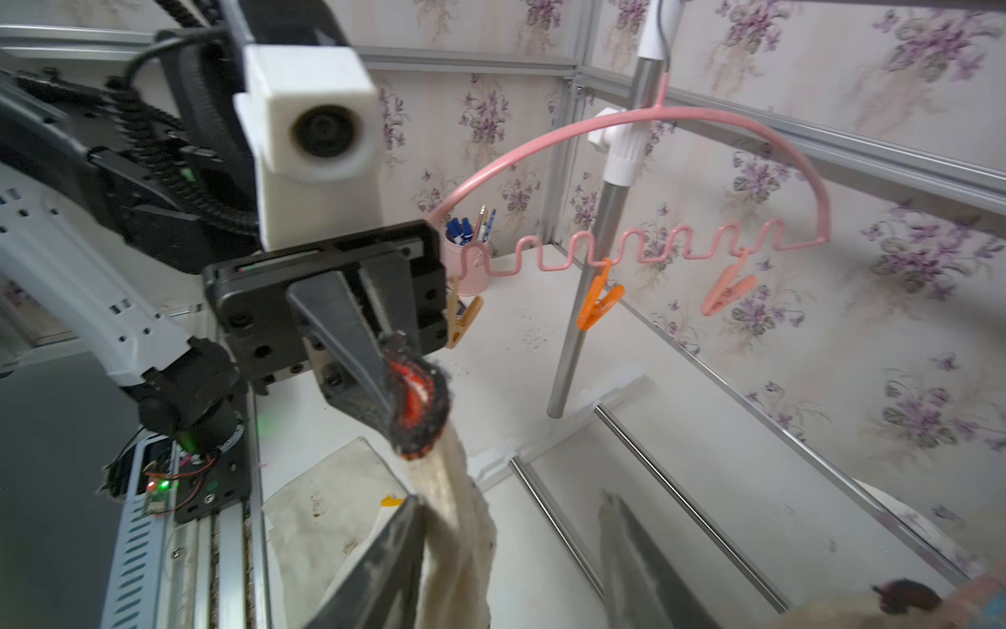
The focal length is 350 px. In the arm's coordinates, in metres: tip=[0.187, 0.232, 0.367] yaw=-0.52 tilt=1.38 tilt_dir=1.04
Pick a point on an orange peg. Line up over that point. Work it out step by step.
Orange peg: at (600, 305)
Where the gripper would land: (498, 565)
Gap right in the image ≈ 0.105 m
Gap up in the image ≈ 0.251 m
Image right, in the arm's axes = (cos(yaw), sin(yaw)) = (cos(-0.52), sin(-0.52)) = (0.868, -0.497)
Image up, in the arm's axes = (-sin(yaw), cos(yaw)) = (0.497, 0.868)
Move = gap right × image right + gap up × image up = 0.105 × (0.868, -0.497) + 0.251 × (0.497, 0.868) = (0.216, 0.166) m
Target = tip + move = (0.187, 0.232) + (0.216, 0.166) = (0.403, 0.398) m
Length of the move = √(0.216² + 0.166²) = 0.272 m
Lined up already (within 0.02 m)? 0.272 ≥ 0.02, so no
